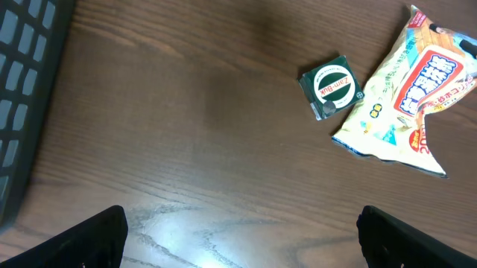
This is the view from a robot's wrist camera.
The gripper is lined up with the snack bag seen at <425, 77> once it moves twenty-two centimetres right and one centimetre up.
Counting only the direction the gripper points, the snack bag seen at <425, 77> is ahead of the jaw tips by twenty-one centimetres.
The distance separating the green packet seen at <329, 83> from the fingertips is twenty-six centimetres.
